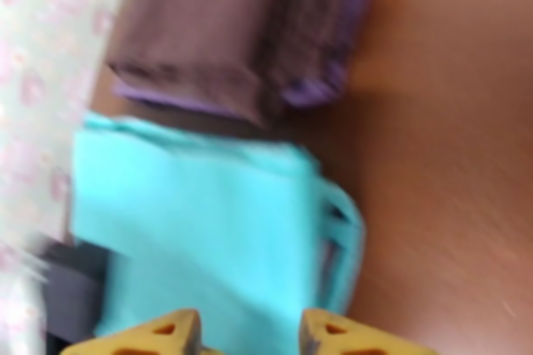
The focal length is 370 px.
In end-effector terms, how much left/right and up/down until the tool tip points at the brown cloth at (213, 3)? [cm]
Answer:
Left by 3.2 centimeters, up by 5.1 centimeters.
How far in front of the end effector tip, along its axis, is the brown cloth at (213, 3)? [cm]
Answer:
~19.1 centimeters.
